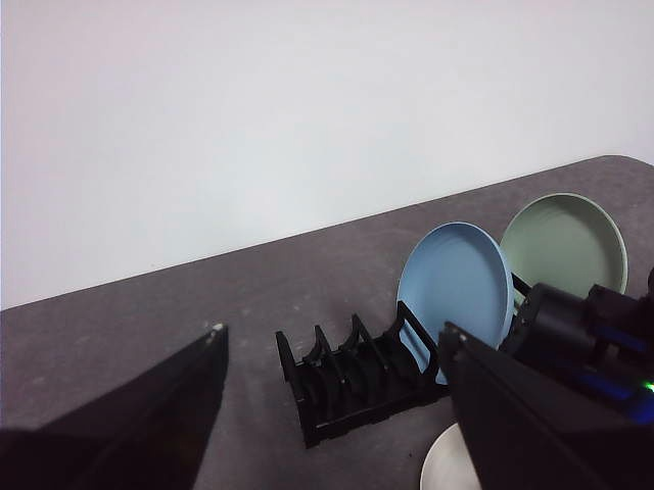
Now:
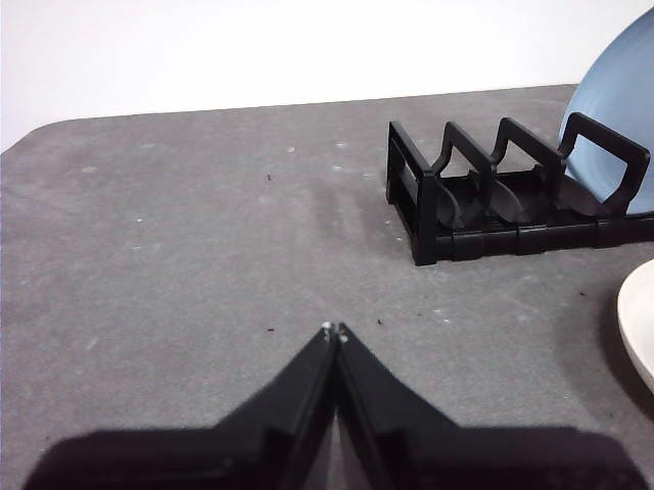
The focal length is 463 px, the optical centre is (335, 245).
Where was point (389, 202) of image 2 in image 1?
[286, 381]
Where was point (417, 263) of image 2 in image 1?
[307, 446]
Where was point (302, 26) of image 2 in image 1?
[199, 202]
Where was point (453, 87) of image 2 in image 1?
[330, 220]
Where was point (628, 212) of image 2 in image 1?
[436, 382]
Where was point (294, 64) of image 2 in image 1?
[197, 229]
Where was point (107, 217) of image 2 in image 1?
hidden
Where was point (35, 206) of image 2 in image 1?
hidden
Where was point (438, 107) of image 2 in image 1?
[320, 249]
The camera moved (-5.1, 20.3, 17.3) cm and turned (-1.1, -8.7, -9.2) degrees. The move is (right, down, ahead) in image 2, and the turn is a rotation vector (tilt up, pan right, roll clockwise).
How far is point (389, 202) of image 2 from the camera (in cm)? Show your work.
In image 1: (286, 381)
Lens distortion: small
Corrected for the turn = (286, 381) rotated by (1.1, 8.7, 9.2) degrees = (336, 367)
Parallax in y = 367 - 202 = 165 px
Pixels from centre = 367 - 245 = 122 px
Depth = (focal length · move down - pixels from centre · move ahead) / parallax = (463 · 20.3 - 122 · 17.3) / 165 = (9398.9 - 2110.6) / 165 = 7288.3 / 165 = 44.2 cm
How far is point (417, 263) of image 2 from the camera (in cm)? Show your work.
In image 1: (307, 446)
Lens distortion: small
Corrected for the turn = (307, 446) rotated by (1.1, 8.7, 9.2) degrees = (346, 434)
Parallax in y = 434 - 263 = 171 px
Pixels from centre = 434 - 245 = 189 px
Depth = (focal length · move down - pixels from centre · move ahead) / parallax = (463 · 20.3 - 189 · 17.3) / 171 = (9398.9 - 3269.7) / 171 = 6129.2 / 171 = 35.8 cm
